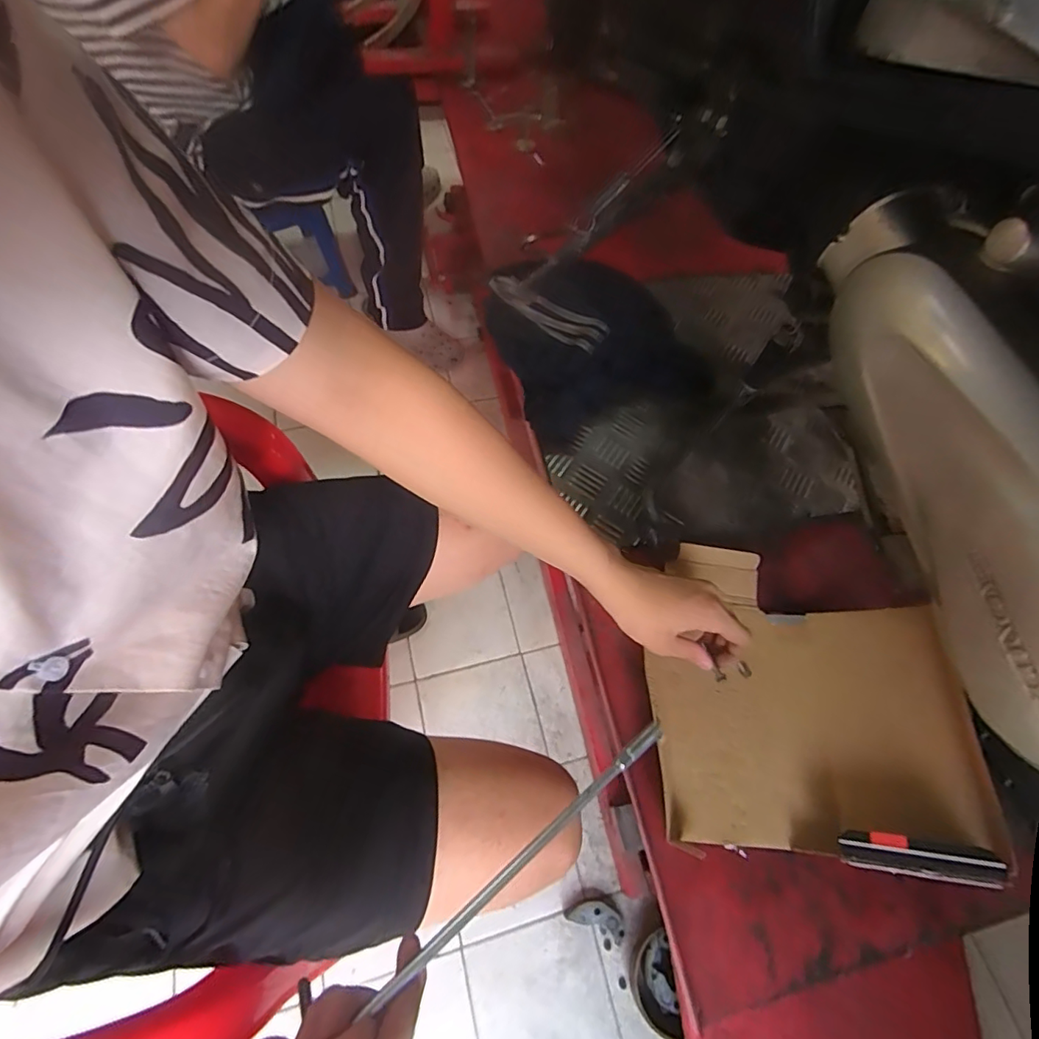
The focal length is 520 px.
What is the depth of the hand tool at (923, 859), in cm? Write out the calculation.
Opposite edges: (838, 844), (1008, 874)
Actual span across the line of sight ≈ 13.2 cm
Apparent span = √((1008 - 838)² + (874 - 844)²) = 173 px
Depth = focal length · actual span / apparent span = 520 · 13.2 / 173 = 39.7 cm
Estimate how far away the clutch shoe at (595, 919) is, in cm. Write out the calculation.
Opposite edges: (565, 909), (622, 941)
Actual span across the line of sight ≈ 9.8 cm
Apparent span = √((622 - 565)² + (941 - 909)²) = 65 px
Depth = focal length · actual span / apparent span = 520 · 9.8 / 65 = 78.4 cm
